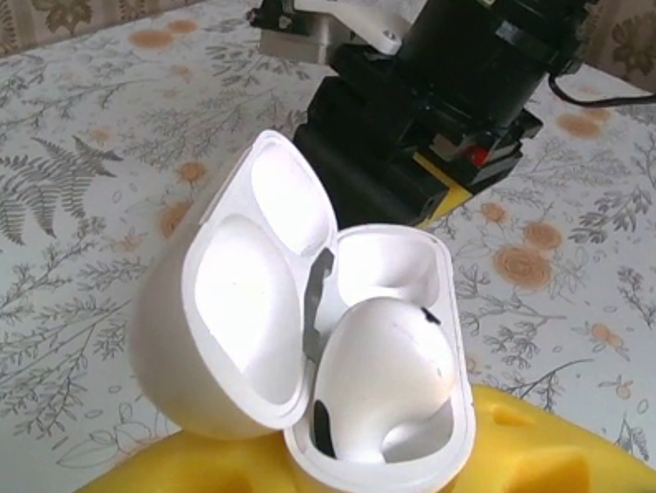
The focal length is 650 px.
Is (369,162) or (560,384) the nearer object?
(369,162)

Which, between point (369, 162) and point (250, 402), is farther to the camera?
point (369, 162)

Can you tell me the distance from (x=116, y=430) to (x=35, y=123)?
0.276m

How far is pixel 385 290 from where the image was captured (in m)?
0.105

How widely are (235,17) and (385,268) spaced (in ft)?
2.025

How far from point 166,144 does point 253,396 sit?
44.8 cm

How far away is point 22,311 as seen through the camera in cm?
36.1

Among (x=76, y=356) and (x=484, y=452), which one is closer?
(x=484, y=452)

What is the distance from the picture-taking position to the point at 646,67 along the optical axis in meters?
0.696

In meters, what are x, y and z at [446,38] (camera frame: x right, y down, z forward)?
(0.045, -0.078, 0.234)

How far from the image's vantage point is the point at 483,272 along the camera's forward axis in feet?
1.387

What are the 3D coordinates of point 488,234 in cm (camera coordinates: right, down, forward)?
(11.3, -0.9, 45.1)

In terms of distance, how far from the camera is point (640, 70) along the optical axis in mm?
704

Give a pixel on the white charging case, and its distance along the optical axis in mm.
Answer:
[382, 477], 65 mm

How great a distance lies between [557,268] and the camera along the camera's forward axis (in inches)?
17.01

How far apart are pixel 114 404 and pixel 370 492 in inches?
11.34

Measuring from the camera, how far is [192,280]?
64mm

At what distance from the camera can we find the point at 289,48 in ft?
0.918
